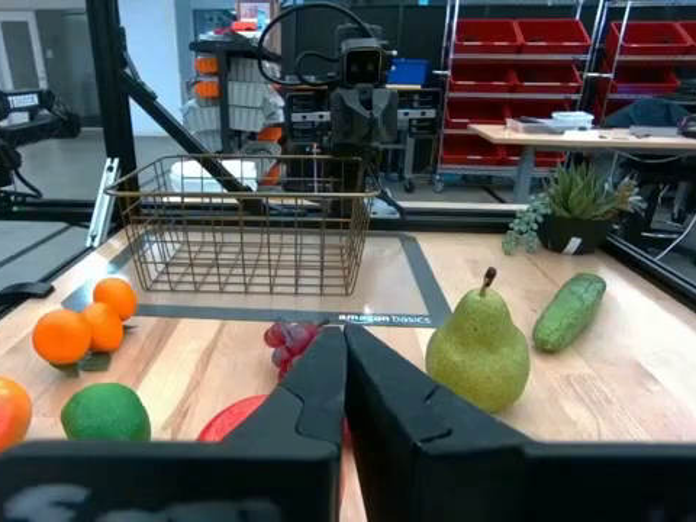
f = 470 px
**Question:** From the wrist camera's view, if the gripper slides right, is it moving away from or toward the green cucumber?
**Answer:** toward

**Question:** Relative to the gripper, which way, left or right in the camera view, is the green pear's sideways misalignment?
**Answer:** right

